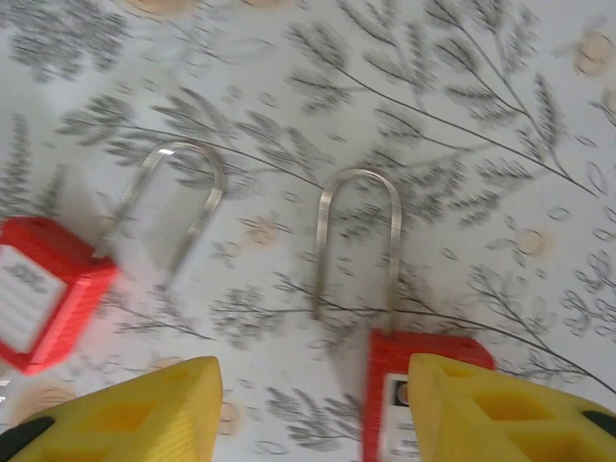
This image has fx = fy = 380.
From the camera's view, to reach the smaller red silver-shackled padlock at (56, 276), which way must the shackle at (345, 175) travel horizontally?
left
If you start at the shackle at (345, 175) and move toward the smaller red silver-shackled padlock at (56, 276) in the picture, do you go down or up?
down
